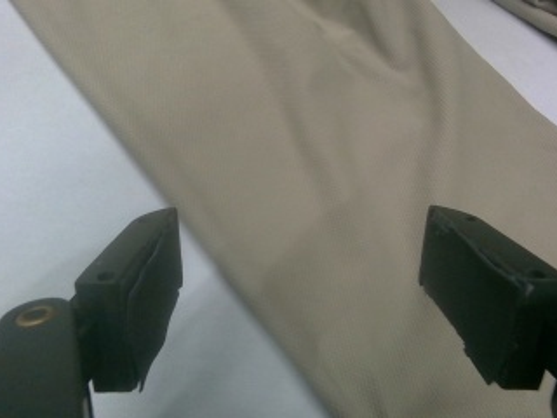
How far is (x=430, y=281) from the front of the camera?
0.10 m

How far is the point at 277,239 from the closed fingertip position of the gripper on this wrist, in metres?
0.03

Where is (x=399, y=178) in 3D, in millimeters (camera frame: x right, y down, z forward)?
(50, -13, 160)

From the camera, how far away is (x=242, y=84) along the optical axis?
0.18 metres

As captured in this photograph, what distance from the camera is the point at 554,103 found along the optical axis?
0.652ft

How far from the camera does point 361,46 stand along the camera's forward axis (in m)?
0.20

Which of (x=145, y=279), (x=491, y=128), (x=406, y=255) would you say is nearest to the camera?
(x=145, y=279)

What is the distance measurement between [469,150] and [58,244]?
17.2cm

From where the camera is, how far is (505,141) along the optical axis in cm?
17.7

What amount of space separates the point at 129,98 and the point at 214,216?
0.07 m

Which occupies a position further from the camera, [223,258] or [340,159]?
[340,159]

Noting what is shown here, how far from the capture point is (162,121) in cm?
16.0

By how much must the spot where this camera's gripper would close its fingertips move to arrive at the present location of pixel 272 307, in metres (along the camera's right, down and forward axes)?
(-0.008, 0.026, 0.014)

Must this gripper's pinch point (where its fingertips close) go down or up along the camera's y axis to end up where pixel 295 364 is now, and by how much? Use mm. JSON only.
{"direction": "down", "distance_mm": 42}

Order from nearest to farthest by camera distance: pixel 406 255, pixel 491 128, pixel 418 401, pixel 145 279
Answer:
pixel 145 279 → pixel 418 401 → pixel 406 255 → pixel 491 128

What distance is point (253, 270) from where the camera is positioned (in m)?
0.13

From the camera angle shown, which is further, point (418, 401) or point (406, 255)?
point (406, 255)

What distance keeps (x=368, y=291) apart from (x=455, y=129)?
0.09 metres

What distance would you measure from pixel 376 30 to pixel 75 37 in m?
0.15

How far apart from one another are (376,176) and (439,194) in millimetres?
27

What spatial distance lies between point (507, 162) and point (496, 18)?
4.53 inches

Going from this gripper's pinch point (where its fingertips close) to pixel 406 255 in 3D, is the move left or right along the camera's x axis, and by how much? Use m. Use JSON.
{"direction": "right", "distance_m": 0.043}

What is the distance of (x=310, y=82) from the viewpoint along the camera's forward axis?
0.595 ft

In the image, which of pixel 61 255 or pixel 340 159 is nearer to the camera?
pixel 61 255

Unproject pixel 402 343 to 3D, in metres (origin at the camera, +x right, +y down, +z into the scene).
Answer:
(0.042, 0.045, 0.128)

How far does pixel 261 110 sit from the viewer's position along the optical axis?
170mm

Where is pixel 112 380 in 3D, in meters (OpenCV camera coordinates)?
(-0.030, 0.031, 0.067)
